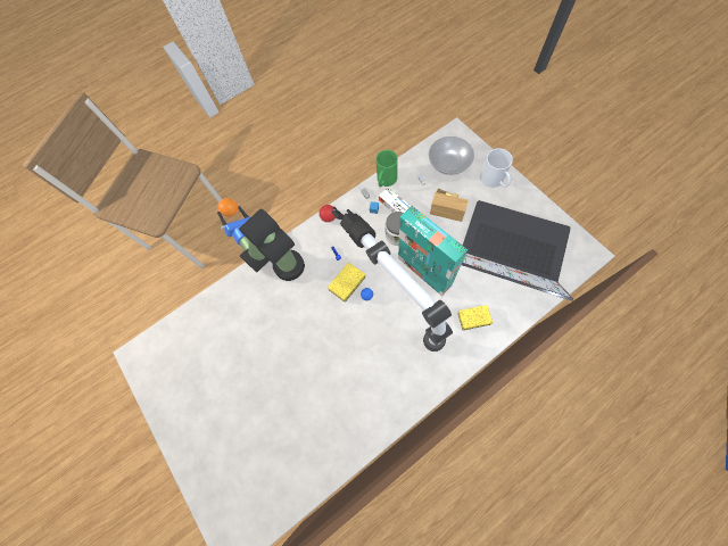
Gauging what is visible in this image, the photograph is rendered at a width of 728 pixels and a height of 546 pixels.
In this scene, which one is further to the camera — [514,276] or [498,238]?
[498,238]

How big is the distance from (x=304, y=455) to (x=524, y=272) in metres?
0.889

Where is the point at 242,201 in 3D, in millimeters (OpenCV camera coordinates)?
(-777, -456, 2448)

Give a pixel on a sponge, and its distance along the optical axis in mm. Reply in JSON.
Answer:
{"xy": [346, 282], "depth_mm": 1268}

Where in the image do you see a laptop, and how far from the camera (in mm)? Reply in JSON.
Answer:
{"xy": [516, 247], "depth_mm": 1288}

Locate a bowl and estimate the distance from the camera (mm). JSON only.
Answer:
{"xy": [451, 155], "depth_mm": 1450}

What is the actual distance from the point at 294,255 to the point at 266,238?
7.90 inches

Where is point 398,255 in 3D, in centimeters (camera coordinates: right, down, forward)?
(11.7, -5.9, 128.7)

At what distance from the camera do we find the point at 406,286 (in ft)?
3.416

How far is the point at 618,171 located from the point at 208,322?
8.086ft

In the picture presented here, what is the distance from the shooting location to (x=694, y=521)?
1687 mm

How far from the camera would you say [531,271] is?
1.256 meters

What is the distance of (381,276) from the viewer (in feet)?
4.258

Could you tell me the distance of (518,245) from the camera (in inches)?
50.83

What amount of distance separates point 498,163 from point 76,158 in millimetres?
1865

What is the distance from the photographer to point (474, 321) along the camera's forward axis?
1194 mm

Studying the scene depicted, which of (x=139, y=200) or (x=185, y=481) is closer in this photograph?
(x=185, y=481)

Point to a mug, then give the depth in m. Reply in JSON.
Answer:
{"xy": [494, 174], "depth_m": 1.323}

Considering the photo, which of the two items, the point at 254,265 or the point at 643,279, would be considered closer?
the point at 254,265

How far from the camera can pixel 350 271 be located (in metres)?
1.281

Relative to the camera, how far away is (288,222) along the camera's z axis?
237.1cm
